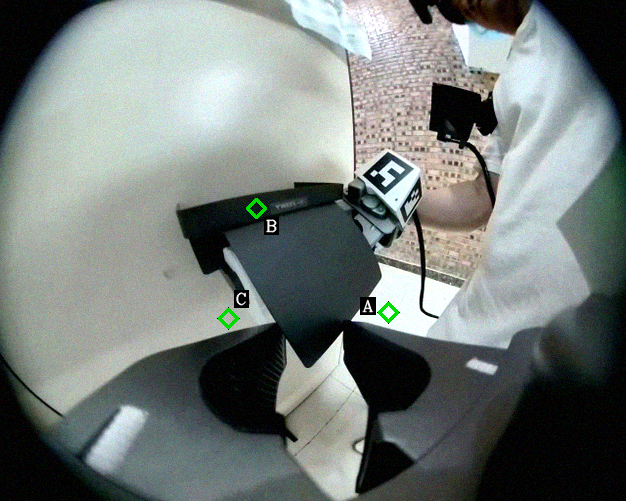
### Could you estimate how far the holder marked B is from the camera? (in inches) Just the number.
4

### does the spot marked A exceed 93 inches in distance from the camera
no

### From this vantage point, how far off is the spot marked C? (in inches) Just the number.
8

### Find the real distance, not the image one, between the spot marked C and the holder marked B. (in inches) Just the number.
8

